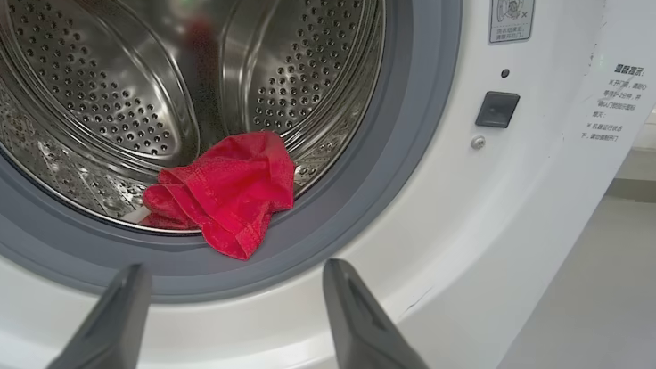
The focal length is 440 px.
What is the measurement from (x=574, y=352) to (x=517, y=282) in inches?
24.18

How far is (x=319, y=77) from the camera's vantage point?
64.8 centimetres

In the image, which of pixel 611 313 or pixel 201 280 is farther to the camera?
pixel 611 313

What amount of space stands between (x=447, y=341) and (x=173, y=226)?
10.31 inches

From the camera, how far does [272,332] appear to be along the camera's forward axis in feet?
1.186

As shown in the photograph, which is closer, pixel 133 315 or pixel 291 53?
pixel 133 315

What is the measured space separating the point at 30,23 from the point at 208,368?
0.513 meters

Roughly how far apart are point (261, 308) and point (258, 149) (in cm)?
14.2

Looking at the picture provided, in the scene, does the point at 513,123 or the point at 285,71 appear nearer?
the point at 513,123

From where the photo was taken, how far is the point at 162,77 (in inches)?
23.50

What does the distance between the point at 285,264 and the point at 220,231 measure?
68 millimetres

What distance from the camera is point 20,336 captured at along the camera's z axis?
30.0 centimetres

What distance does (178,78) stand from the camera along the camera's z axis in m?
0.599

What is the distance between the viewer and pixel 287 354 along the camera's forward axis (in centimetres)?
36.5

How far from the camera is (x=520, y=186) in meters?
0.329

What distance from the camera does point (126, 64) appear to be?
0.585 metres

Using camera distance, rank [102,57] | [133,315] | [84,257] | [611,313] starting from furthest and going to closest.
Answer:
[611,313] > [102,57] > [84,257] > [133,315]

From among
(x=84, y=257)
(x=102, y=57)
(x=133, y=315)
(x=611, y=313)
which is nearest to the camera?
(x=133, y=315)

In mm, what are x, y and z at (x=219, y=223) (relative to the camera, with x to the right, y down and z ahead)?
(-91, 34, 359)

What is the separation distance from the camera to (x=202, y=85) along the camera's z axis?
0.609 meters

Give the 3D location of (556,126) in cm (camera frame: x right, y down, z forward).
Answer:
(14.4, -3.6, 30.9)

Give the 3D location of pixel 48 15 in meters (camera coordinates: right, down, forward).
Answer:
(-0.367, -0.227, 0.542)

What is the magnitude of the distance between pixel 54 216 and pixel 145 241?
7.5cm
